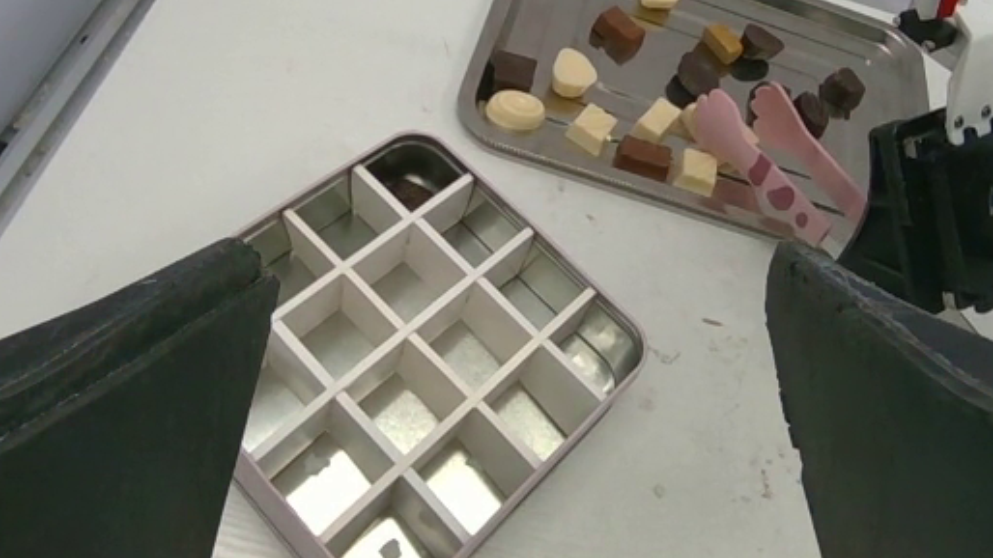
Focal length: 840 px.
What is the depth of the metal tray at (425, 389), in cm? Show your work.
Physical size ~ 18.9 cm
Edges: (253, 499), (523, 222)
Size in pixels = sqrt((523 - 253)**2 + (499 - 222)**2) = 387 px
Distance from the camera = focal length * physical size / size in pixels = 840 * 18.9 / 387 = 41.0 cm
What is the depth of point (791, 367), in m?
0.13
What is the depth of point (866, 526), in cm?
10.3
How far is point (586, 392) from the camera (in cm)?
40.2
